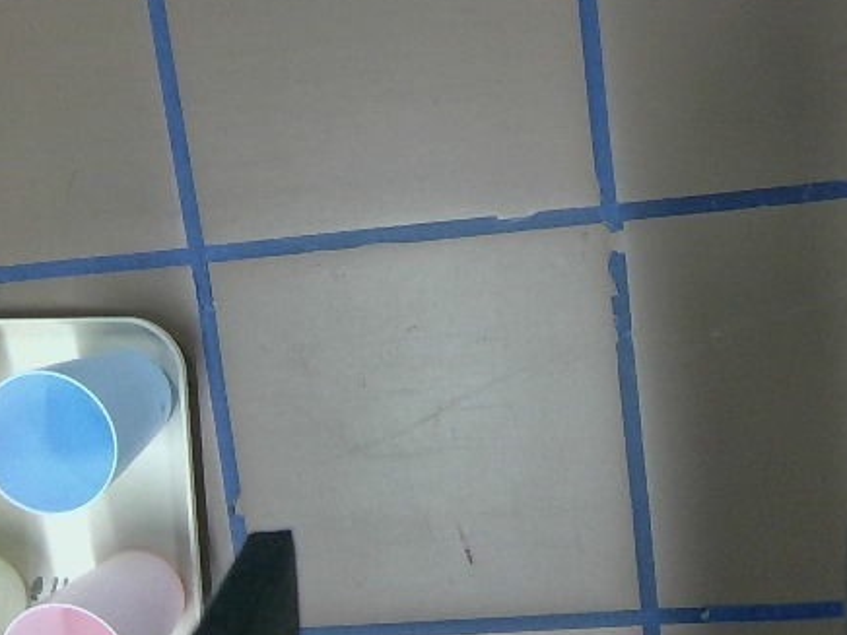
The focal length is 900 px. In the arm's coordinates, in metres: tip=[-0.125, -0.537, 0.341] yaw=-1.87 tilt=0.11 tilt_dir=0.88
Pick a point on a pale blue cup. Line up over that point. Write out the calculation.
Pale blue cup: at (61, 428)
Going straight down, the gripper lands at: (584, 279)
Offset right in the picture ≈ -0.296 m
Offset up in the picture ≈ -0.078 m
Picture right, in the arm's axes = (cos(yaw), sin(yaw)) = (cos(-1.87), sin(-1.87)) = (-0.295, -0.956)
Picture up, in the arm's axes = (-sin(yaw), cos(yaw)) = (0.956, -0.295)
Move = offset right * picture right + offset up * picture up = -0.296 * (-0.295, -0.956) + (-0.078) * (0.956, -0.295) = (0.013, 0.306) m
Goal = tip + move = (-0.125, -0.537) + (0.013, 0.306) = (-0.112, -0.231) m
Distance to move = sqrt(0.013^2 + 0.306^2) = 0.306 m
Lined up already (within 0.02 m)? 0.306 >= 0.02, so no
